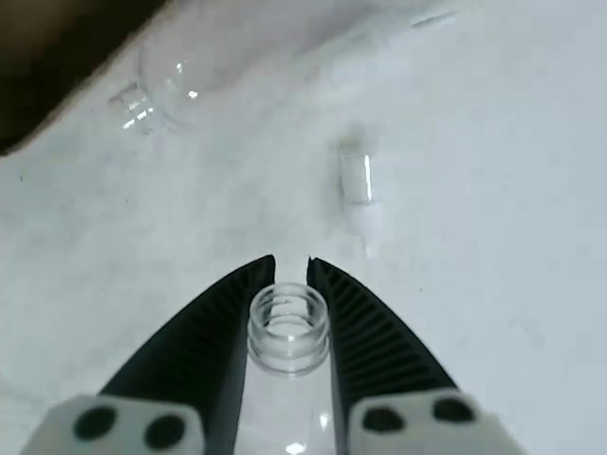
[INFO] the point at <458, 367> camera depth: 0.29 m
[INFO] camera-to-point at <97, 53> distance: 0.18 m
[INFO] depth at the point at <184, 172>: 0.21 m
